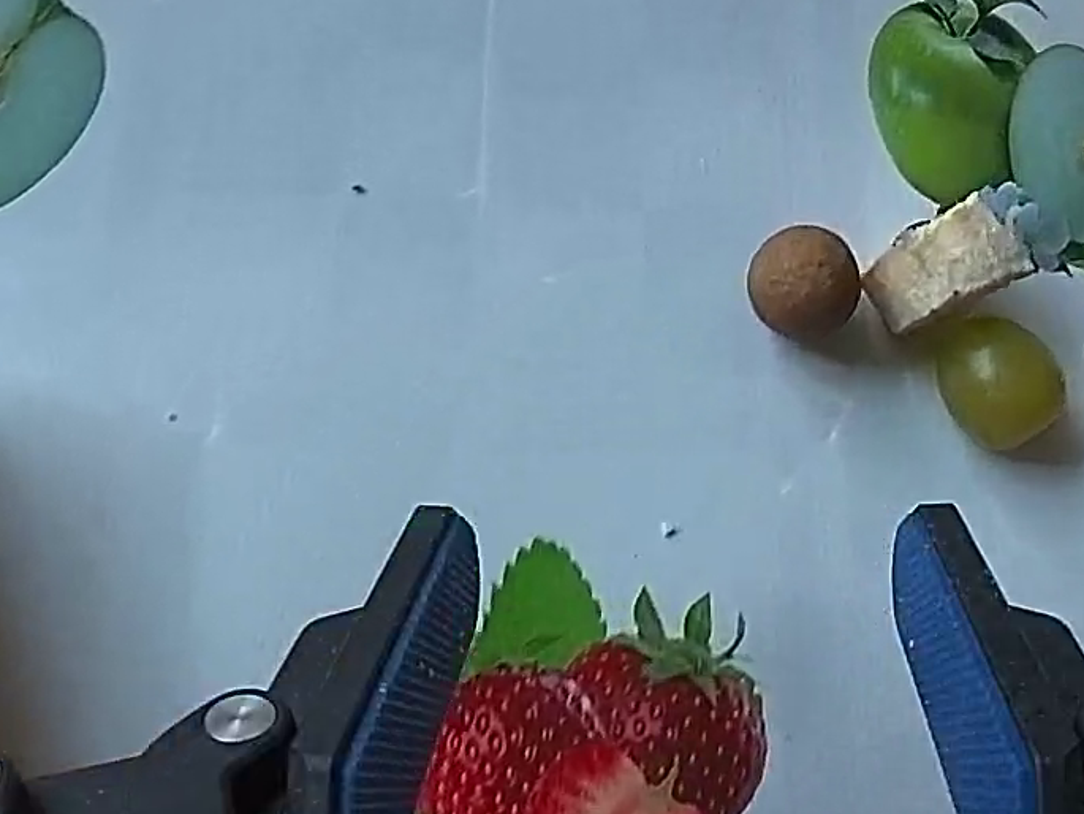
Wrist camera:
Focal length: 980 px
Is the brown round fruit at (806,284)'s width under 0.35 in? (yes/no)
No
